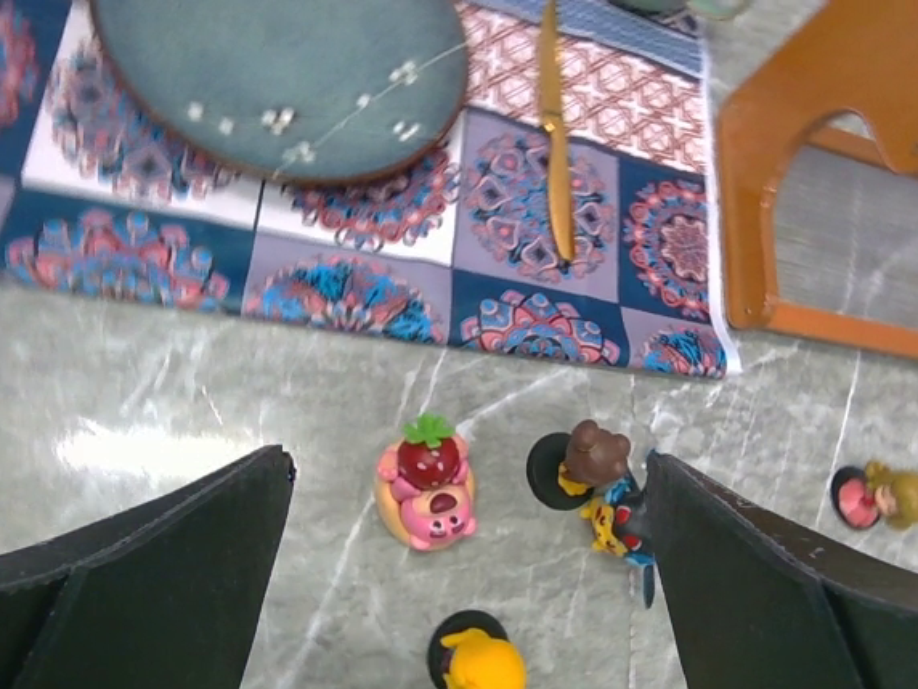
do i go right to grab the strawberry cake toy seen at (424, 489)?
no

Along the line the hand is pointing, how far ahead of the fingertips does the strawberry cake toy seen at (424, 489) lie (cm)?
8.1 cm

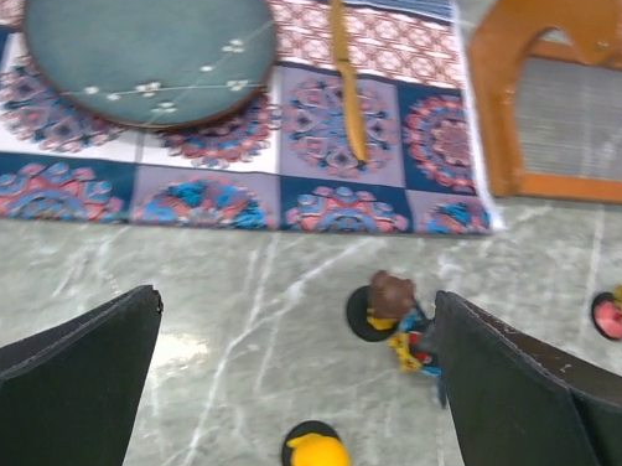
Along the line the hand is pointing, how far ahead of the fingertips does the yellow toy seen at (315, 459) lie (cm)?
0.6 cm

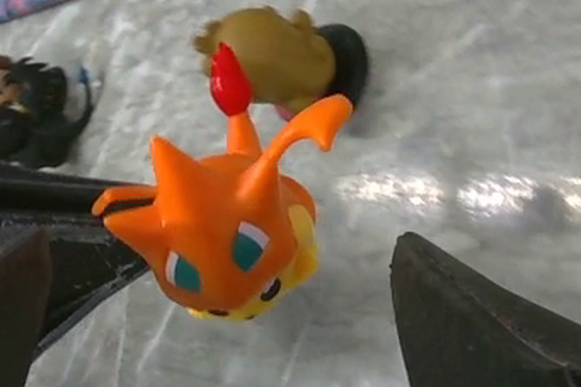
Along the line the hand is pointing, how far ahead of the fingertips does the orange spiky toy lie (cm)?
0.6 cm

